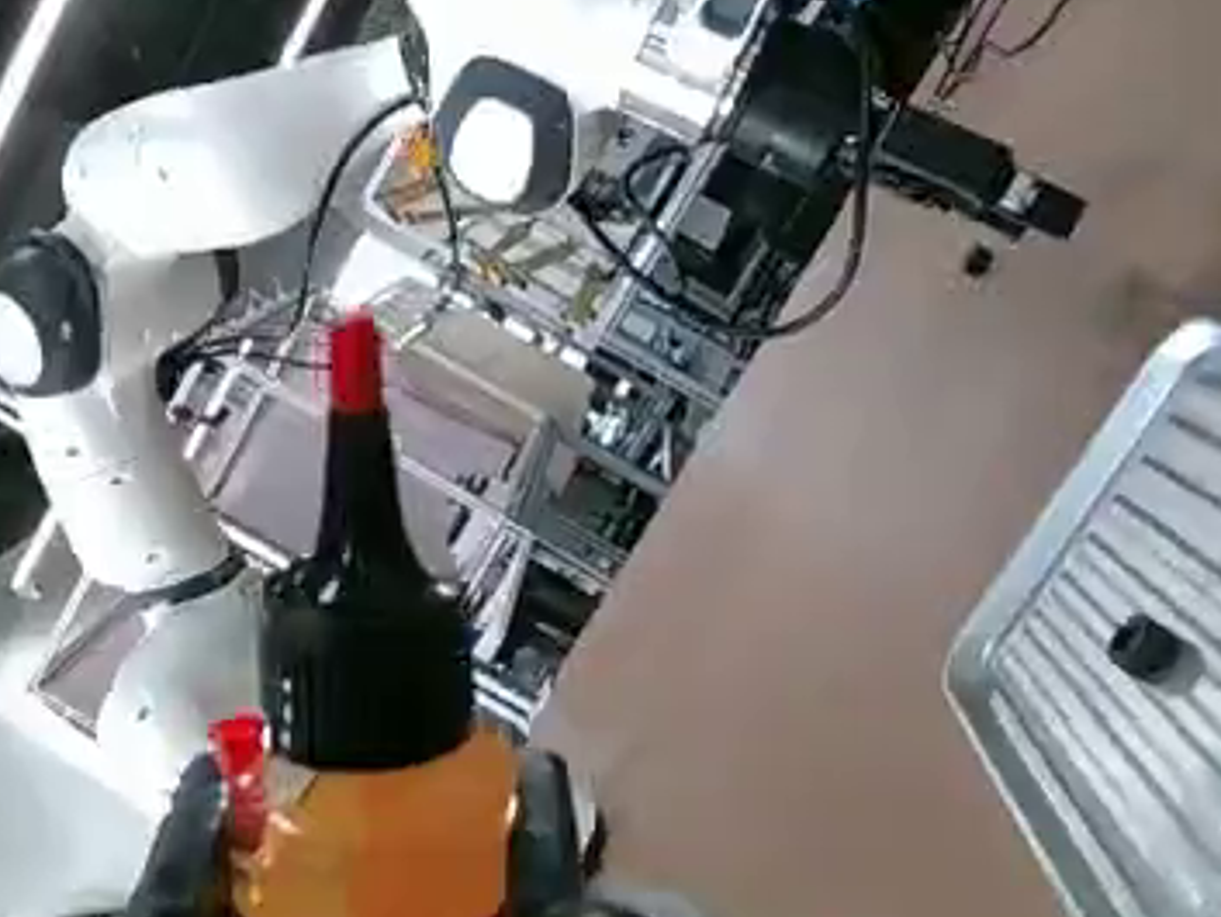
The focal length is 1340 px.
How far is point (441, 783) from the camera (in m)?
0.13
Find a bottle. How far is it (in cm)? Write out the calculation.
Position in the image: (368, 884)
Edge pixels: (272, 737), (507, 745)
Apparent size = √((507 − 272)² + (745 − 737)²) = 235 px
Real size ≈ 2.3 cm
Distance = focal length × real size ÷ apparent size = 1340 × 2.3 ÷ 235 = 13.1 cm
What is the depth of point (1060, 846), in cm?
45.9
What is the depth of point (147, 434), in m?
1.02
